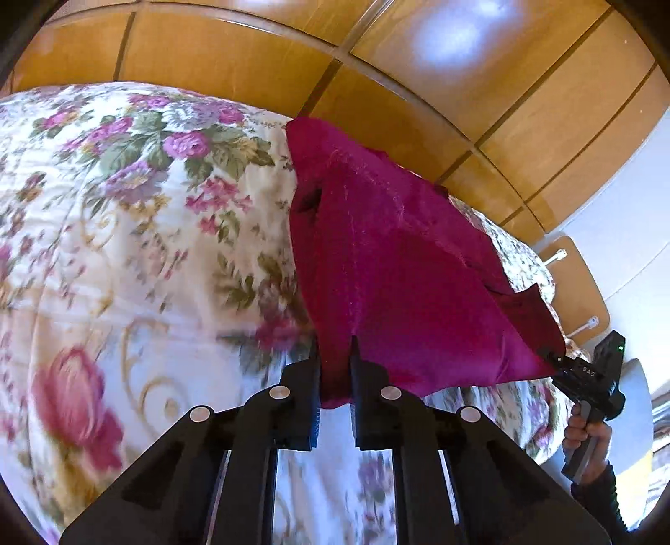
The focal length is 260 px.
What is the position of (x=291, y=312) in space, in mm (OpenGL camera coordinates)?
(-30, -22, -178)

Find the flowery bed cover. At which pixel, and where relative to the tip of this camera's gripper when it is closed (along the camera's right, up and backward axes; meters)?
(125, 234), offset (-0.148, 0.067, -0.006)

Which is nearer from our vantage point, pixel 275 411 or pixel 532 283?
pixel 275 411

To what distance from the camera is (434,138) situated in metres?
0.48

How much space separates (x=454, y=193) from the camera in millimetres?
639

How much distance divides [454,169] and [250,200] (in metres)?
0.56

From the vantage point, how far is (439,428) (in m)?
0.07

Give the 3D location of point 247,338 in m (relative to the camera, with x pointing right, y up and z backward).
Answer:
(-0.054, -0.036, -0.151)

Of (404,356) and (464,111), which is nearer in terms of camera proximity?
(404,356)

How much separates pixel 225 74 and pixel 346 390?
0.48 m

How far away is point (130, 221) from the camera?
0.14m

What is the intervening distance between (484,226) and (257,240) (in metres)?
0.61

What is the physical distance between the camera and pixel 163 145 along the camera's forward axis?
0.19m

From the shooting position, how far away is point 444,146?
1.644 feet

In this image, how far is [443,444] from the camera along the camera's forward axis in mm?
61

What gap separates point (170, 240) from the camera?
15.7cm

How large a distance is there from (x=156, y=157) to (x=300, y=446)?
0.26 metres

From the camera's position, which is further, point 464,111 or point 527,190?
point 527,190
